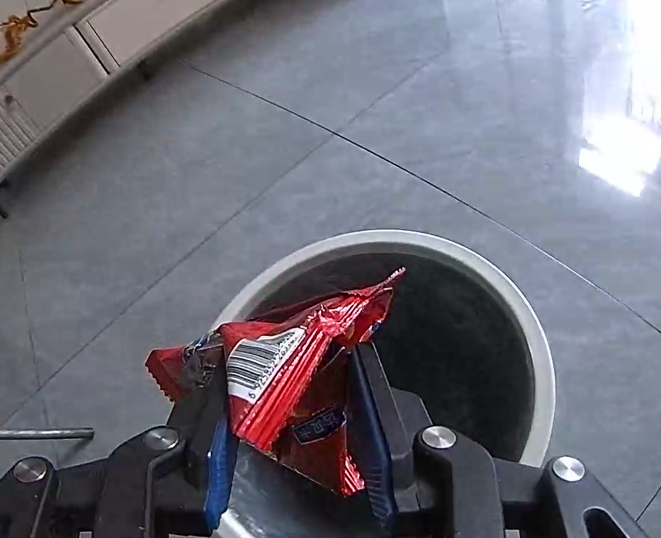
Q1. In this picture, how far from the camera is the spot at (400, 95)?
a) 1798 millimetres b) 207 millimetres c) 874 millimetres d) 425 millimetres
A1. c

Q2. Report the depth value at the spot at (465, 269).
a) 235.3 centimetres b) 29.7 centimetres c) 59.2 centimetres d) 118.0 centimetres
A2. b

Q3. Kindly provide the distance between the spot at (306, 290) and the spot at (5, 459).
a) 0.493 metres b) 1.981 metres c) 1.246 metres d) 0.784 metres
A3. d

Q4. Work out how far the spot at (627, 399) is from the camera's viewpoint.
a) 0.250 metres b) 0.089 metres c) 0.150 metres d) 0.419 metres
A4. d

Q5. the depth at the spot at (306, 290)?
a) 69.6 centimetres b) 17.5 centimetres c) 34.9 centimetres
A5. c

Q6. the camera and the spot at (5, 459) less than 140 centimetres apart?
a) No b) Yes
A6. b

